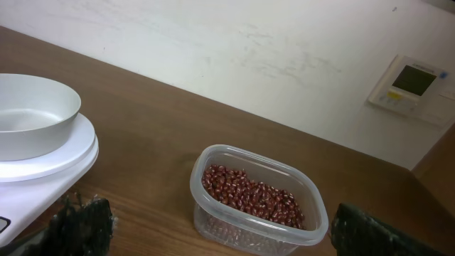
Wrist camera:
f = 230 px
Query: How far must the fingertips go to be at the white scale near 38,178? Roughly is fine.
Result: The gap from the gripper tips to the white scale near 38,178 is around 0.24 m.
Query: How far must the fingertips go to be at the container near 40,103? Roughly is fine.
Result: The gap from the gripper tips to the container near 40,103 is around 0.32 m.
